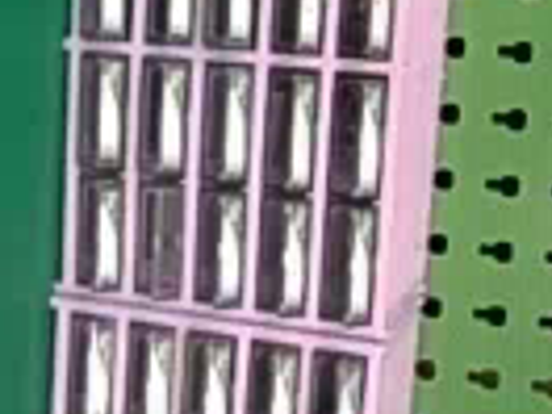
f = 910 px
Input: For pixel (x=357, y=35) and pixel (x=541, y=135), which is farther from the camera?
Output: Pixel (x=541, y=135).
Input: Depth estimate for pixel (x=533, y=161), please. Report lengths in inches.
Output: Around 25.8 inches.
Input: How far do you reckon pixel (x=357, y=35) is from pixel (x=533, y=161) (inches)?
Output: Around 7.7 inches.
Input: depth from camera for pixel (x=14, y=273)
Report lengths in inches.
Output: Around 23.0 inches.
